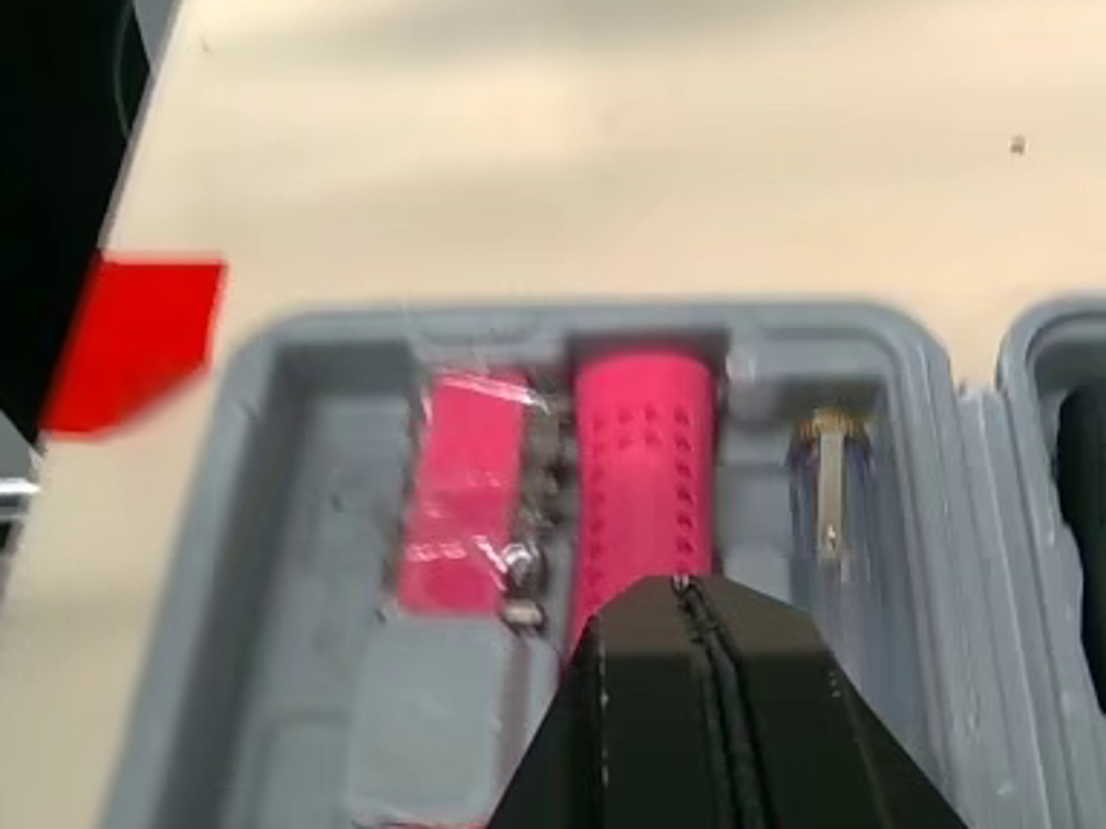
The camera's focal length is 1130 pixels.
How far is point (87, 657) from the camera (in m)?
0.197
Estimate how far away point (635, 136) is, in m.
0.249
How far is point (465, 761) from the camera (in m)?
0.156
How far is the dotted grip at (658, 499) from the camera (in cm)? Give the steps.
True span ≈ 2.0 cm
Edges: (583, 498), (709, 501)
Span in pixels = √((709 - 583)² + (501 - 498)²) = 126 px
Depth = focal length · true span / span in pixels = 1130 · 2.0 / 126 = 17.9 cm
